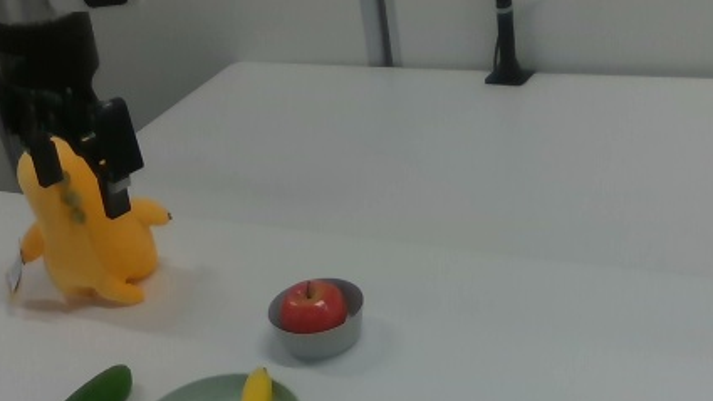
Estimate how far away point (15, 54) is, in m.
0.755
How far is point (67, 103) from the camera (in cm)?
78.8
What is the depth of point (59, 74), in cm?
76.8
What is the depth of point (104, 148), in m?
0.783
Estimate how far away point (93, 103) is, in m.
0.785
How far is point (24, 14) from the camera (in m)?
0.730
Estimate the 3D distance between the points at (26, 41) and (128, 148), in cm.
10.9
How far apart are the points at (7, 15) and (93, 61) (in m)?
0.076
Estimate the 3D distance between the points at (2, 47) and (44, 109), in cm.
6.8
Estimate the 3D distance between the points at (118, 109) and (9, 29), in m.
0.098
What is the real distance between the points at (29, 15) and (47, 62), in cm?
3.9
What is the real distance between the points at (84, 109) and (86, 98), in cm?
1.1
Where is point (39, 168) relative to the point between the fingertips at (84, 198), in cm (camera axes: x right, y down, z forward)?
-4.1, -2.6, 0.6
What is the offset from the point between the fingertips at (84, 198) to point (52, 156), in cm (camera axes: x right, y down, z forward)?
-3.1, -3.7, 1.3
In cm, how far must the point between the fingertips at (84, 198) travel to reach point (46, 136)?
6.3
